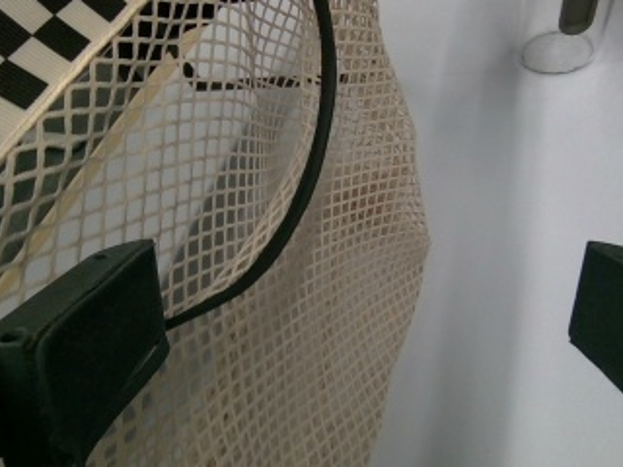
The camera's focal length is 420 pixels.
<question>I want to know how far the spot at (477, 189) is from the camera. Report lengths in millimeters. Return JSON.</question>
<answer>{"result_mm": 275}</answer>
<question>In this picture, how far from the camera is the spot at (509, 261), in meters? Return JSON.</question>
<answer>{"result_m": 0.241}</answer>
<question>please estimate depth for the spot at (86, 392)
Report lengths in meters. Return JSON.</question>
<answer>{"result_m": 0.067}</answer>
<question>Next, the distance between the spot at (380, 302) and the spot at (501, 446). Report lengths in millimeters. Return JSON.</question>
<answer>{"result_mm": 90}</answer>
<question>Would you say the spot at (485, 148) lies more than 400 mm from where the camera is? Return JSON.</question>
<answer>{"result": false}</answer>
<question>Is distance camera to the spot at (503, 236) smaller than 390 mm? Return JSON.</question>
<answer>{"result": true}</answer>
